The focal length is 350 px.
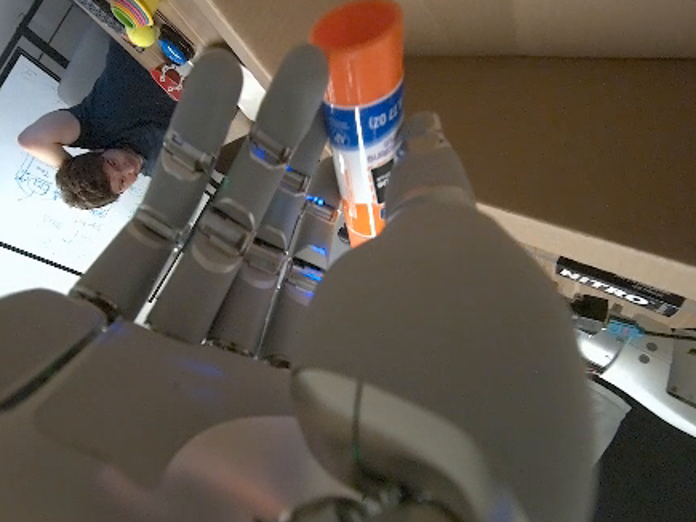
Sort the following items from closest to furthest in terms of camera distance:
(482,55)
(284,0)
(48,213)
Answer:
(284,0) < (482,55) < (48,213)

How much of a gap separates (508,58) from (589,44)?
6.1cm

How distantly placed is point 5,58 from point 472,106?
6.294ft

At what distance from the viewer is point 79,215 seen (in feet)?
5.425

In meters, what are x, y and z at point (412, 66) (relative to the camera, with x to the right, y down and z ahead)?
(0.062, -0.184, 0.380)

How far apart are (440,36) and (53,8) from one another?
188.8cm

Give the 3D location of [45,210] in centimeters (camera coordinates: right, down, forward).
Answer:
(-150.0, -23.2, 153.4)

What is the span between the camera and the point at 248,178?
9.9 cm

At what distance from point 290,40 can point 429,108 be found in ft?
0.464

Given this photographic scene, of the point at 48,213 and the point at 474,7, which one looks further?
the point at 48,213

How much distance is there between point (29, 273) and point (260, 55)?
7.498 ft

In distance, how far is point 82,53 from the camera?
1228 millimetres

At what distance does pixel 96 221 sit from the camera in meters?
1.730

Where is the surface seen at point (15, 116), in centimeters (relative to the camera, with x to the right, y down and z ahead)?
(-146.7, -59.3, 134.3)

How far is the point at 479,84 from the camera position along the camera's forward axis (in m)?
0.342

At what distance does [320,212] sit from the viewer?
0.455 ft

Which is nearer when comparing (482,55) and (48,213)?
(482,55)

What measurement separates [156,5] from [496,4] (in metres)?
0.661

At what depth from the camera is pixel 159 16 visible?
712 millimetres

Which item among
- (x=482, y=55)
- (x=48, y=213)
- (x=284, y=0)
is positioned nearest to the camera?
(x=284, y=0)

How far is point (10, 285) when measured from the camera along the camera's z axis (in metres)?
1.695

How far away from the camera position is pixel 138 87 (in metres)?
1.143
